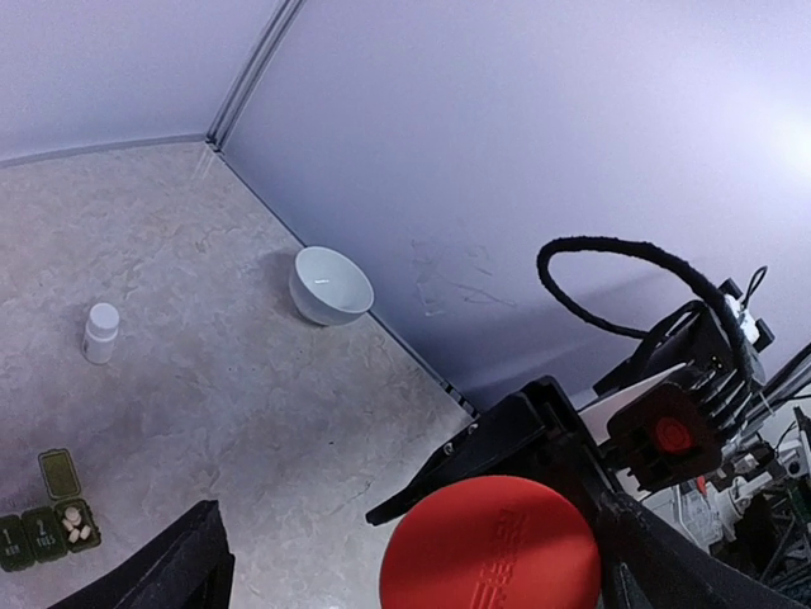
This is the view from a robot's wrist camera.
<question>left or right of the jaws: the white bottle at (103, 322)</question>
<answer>left</answer>
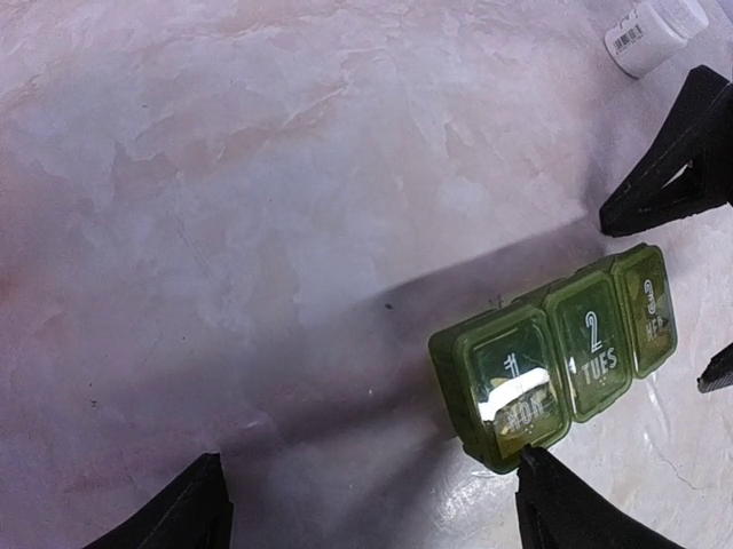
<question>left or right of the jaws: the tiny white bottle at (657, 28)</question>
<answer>right</answer>
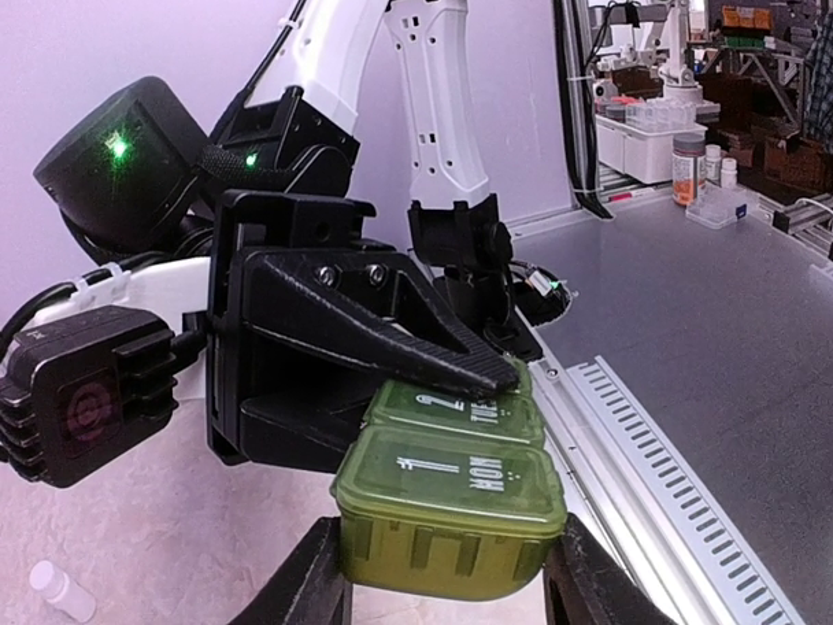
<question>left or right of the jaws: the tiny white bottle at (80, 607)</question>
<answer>left</answer>
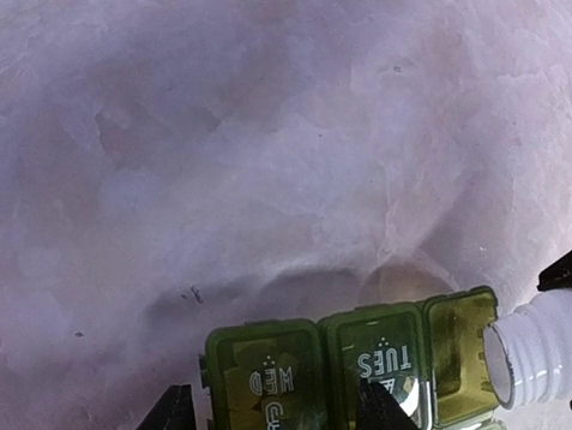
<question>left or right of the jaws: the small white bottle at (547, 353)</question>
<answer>right</answer>
